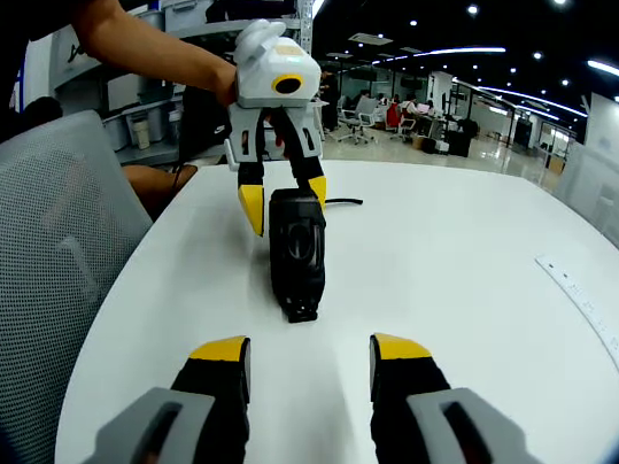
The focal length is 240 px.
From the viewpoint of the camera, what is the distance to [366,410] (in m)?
0.127

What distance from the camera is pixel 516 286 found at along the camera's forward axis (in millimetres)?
215

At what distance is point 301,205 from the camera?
0.189 m

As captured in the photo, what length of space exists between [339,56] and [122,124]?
5.823m

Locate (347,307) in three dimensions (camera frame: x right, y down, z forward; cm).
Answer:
(3.4, 6.7, 20.8)

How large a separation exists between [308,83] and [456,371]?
276 mm

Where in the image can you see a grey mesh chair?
(45, 296)

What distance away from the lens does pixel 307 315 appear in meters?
0.192

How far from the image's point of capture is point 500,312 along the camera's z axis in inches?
7.35

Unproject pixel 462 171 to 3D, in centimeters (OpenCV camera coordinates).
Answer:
(46.1, -17.9, 61.3)

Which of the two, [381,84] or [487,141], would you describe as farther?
[381,84]

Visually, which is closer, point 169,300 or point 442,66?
point 169,300

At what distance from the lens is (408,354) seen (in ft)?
0.278

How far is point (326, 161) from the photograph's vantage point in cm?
58.3

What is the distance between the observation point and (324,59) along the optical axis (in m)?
5.023

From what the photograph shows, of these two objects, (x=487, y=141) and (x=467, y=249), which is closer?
(x=467, y=249)

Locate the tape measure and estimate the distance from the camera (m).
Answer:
(298, 250), 0.183 m

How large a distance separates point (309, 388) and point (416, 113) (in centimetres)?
543.7

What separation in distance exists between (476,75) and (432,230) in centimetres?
682.2
